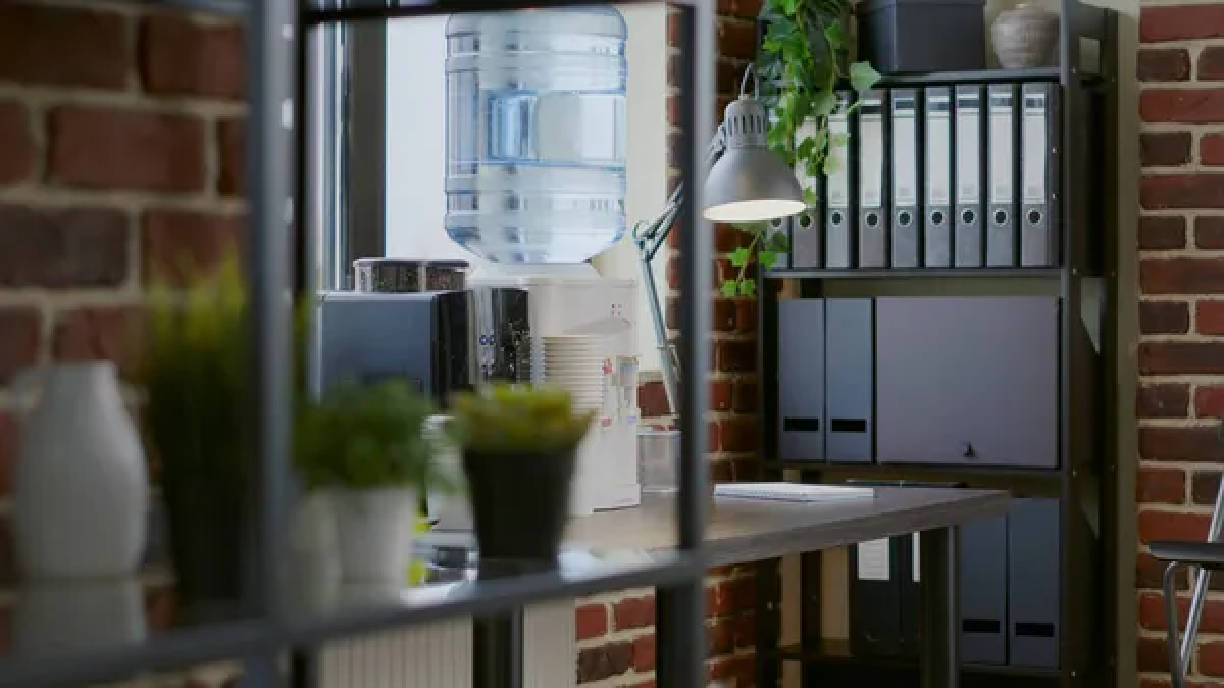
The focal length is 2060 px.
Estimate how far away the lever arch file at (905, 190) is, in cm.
427.0
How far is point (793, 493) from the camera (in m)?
3.207
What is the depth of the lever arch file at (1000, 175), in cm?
418.8
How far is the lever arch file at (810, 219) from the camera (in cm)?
437.1
